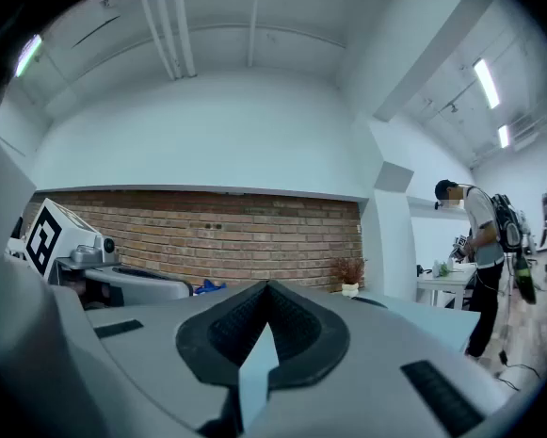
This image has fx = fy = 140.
- point (x=223, y=154) depth value: 33.6 inches.
- point (x=248, y=110) z distance from camera: 38.4 inches.
- point (x=347, y=273) z-depth: 31.1 inches.
- viewer distance to point (x=254, y=80): 43.1 inches.
- range point (x=223, y=154) to point (x=281, y=135): 17.8 inches.
- point (x=262, y=162) camera depth: 34.8 inches.
- sensor-to-point (x=183, y=209) distance: 34.3 inches.
